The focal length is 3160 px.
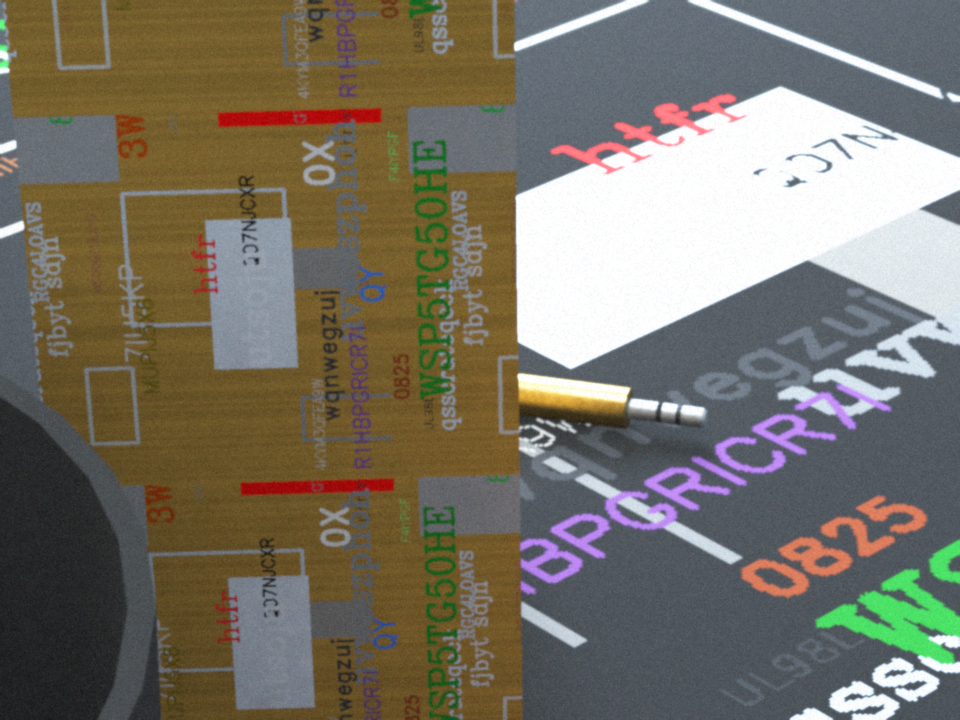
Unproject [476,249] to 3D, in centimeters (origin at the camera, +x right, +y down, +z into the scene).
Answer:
(0.0, -1.4, 41.0)

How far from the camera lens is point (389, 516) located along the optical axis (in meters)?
0.429

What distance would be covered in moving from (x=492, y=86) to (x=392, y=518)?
6.5 centimetres

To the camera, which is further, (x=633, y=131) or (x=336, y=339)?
(x=633, y=131)

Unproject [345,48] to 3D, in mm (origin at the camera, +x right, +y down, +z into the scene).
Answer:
(-17, -39, 396)

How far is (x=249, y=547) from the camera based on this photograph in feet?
1.414

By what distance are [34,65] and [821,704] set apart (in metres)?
0.164

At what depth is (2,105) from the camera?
2.237ft

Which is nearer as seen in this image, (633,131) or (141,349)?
(141,349)

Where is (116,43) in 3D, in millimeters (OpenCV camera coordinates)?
(-45, -40, 395)

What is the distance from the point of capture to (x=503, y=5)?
15.50 inches

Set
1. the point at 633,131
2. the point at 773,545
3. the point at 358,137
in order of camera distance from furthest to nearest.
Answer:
the point at 633,131 → the point at 773,545 → the point at 358,137

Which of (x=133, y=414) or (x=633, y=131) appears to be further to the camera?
(x=633, y=131)

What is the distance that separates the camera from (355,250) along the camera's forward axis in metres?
0.410

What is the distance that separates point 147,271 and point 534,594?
4.83 inches

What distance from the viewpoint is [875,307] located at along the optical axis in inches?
23.39

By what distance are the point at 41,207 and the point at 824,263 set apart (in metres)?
0.239

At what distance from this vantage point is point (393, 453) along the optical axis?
42.5 cm

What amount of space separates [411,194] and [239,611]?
0.068m

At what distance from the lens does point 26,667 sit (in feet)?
1.287

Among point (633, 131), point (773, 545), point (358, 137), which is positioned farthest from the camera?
point (633, 131)

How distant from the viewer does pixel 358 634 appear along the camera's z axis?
0.438 metres
